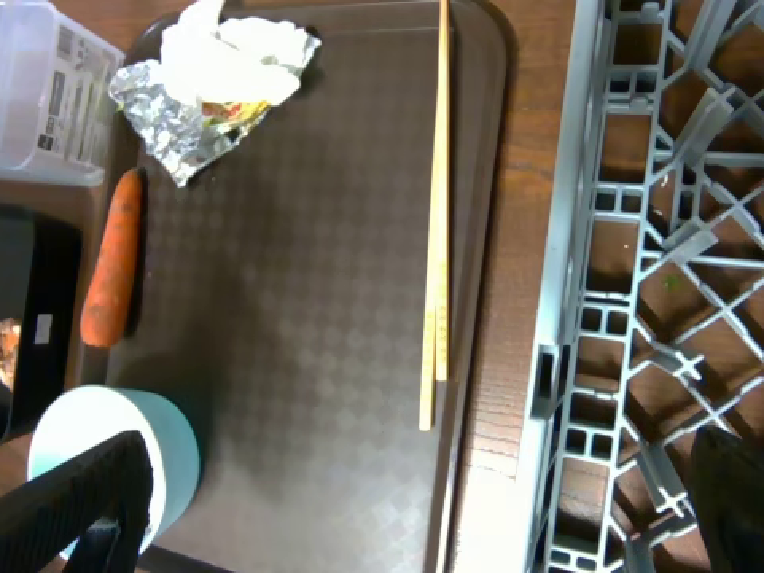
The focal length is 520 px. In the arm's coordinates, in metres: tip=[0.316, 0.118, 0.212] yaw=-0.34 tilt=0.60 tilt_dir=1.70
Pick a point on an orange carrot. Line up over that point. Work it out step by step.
Orange carrot: pixel (109, 293)
Spot straight below the gripper: (538, 379)
Offset right in the image ≈ -0.303 m
Offset up in the image ≈ 0.055 m
Image right, in the arm's axes = (cos(yaw), sin(yaw)) = (cos(-0.34), sin(-0.34)) = (0.943, -0.333)
Image up, in the arm's axes = (-sin(yaw), cos(yaw)) = (0.333, 0.943)
Move = offset right × image right + offset up × image up = -0.303 × (0.943, -0.333) + 0.055 × (0.333, 0.943) = (-0.267, 0.153) m
Target = tip + move = (0.316, 0.118) + (-0.267, 0.153) = (0.049, 0.271) m
Length of the move = √((-0.267)² + 0.153²) = 0.308 m
Lined up to begin with (within 0.02 m)? 0.308 ≥ 0.02, so no
